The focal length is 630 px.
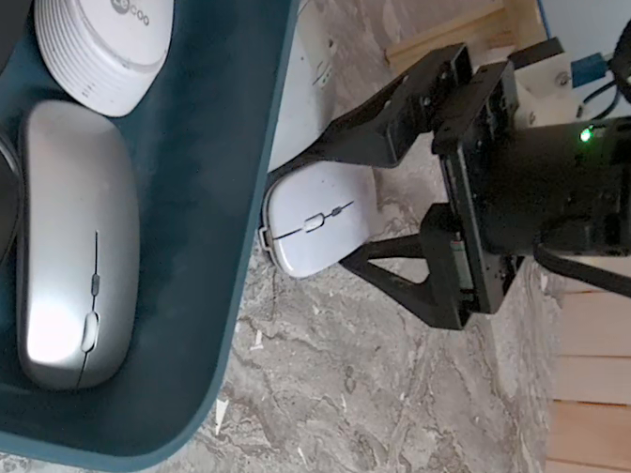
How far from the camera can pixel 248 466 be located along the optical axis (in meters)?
0.35

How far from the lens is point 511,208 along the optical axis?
0.33 metres

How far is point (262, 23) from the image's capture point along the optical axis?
0.29m

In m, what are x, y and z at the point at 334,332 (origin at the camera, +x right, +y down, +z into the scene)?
(0.010, 0.060, 0.431)

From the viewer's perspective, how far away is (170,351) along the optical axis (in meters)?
0.26

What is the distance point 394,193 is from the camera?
0.50 meters

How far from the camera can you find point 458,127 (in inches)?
12.64

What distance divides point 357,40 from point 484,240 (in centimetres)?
18.4

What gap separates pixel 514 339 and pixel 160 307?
19.04 inches

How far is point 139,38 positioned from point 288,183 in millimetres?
127

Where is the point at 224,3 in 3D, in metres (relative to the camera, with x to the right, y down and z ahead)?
(-0.043, -0.095, 0.303)

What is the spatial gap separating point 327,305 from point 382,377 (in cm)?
8.6

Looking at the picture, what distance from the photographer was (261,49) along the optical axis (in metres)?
0.29

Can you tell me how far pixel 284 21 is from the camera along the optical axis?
0.29 metres

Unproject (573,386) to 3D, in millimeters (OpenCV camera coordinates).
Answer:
(278, 169, 830)

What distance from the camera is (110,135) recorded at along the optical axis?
0.26 meters
